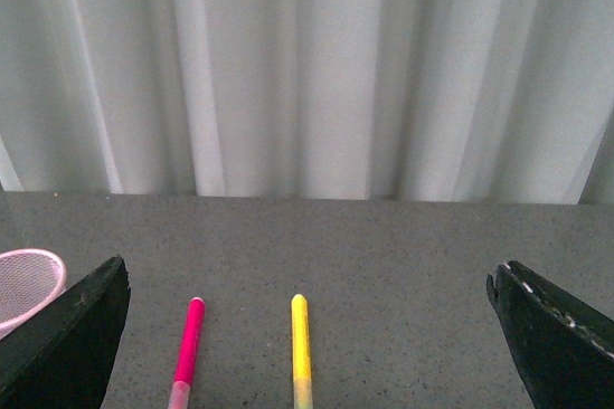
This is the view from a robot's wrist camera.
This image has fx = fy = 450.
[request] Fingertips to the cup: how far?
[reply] 0.374 metres
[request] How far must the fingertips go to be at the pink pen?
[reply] 0.334 metres
